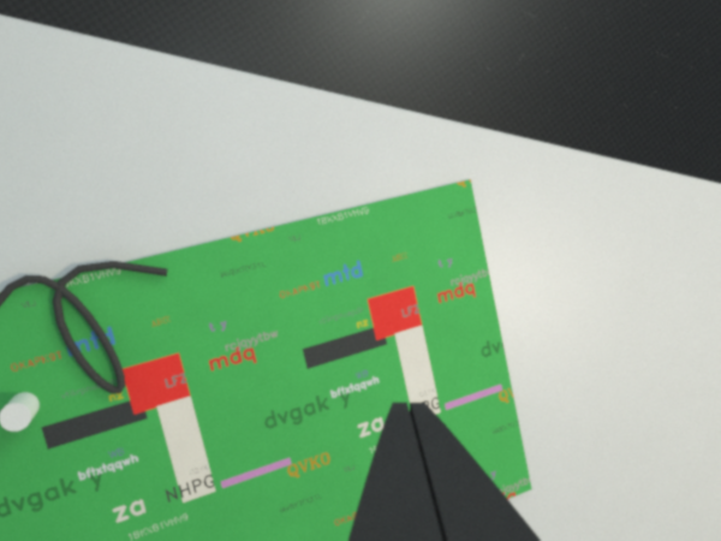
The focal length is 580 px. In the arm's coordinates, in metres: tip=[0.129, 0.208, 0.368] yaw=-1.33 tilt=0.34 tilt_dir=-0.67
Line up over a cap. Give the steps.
Cap: at (19, 411)
Spot straight below the gripper: (251, 286)
Gap right in the picture ≈ -0.152 m
Gap up in the picture ≈ -0.076 m
Picture right, in the arm's axes = (cos(yaw), sin(yaw)) = (cos(-1.33), sin(-1.33)) = (0.238, -0.971)
Picture up, in the arm's axes = (-sin(yaw), cos(yaw)) = (0.971, 0.238)
Move = gap right * picture right + gap up * picture up = -0.152 * (0.238, -0.971) + (-0.076) * (0.971, 0.238) = (-0.110, 0.130) m
New position = tip + move = (0.129, 0.208) + (-0.110, 0.130) = (0.019, 0.338) m
Distance to move = sqrt((-0.110)^2 + 0.130^2) = 0.170 m
Lined up before moving (within 0.02 m)? 0.170 >= 0.02, so no
